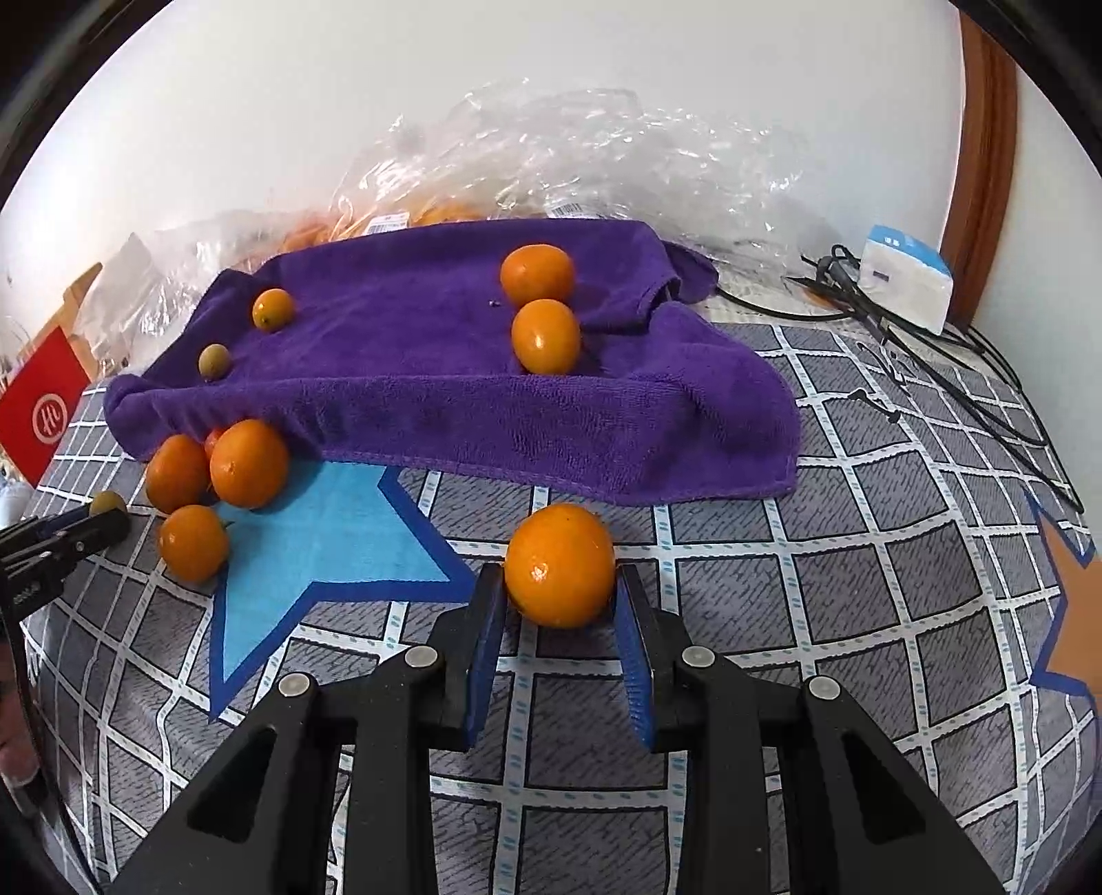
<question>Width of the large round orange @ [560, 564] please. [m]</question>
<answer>Around 0.029 metres.</answer>
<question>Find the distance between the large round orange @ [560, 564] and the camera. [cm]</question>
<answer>Around 10.5 centimetres.</answer>
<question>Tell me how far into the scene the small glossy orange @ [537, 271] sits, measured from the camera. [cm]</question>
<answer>Around 21.0 centimetres.</answer>
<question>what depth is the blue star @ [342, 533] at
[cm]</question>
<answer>Around 14.3 centimetres.</answer>
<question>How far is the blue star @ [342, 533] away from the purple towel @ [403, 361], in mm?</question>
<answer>Around 100 millimetres.</answer>
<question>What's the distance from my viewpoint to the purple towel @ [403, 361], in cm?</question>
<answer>Around 20.5 centimetres.</answer>
